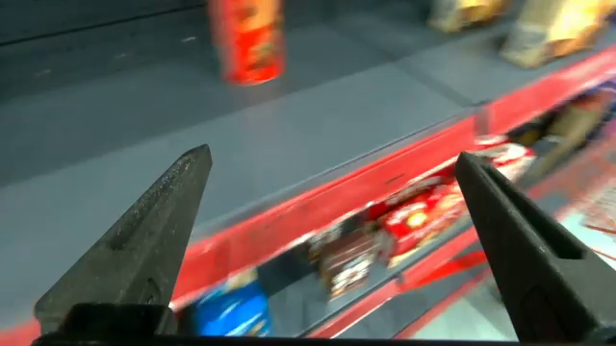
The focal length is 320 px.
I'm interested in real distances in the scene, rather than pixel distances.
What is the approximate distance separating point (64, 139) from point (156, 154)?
0.337 feet

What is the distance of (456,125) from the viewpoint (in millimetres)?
328

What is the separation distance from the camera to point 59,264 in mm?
220

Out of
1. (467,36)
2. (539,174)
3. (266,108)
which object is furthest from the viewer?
(539,174)

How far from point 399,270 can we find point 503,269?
596 mm

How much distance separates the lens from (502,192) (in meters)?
0.101

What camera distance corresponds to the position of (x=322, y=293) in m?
0.616

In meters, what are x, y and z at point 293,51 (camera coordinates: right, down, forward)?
(-0.014, -0.168, 0.430)

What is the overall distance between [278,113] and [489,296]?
1.116 m

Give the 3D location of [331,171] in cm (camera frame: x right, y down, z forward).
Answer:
(2.5, -0.4, 27.8)

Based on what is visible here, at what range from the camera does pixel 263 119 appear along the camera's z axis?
329 millimetres

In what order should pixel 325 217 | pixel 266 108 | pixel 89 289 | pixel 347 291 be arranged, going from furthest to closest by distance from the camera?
pixel 347 291, pixel 266 108, pixel 325 217, pixel 89 289

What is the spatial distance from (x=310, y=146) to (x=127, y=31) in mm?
273

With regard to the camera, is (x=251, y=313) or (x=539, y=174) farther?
(x=539, y=174)

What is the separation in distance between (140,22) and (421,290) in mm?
976

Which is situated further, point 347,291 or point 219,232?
point 347,291

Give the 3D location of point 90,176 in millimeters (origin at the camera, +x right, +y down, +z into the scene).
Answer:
(-186, 1, 280)

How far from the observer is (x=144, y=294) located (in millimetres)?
78

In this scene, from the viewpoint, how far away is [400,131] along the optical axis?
1.033ft

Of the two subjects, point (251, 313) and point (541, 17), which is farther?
point (251, 313)

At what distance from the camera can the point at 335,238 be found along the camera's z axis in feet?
1.785

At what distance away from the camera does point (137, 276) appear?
0.244 ft

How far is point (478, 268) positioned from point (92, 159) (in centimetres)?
110.5
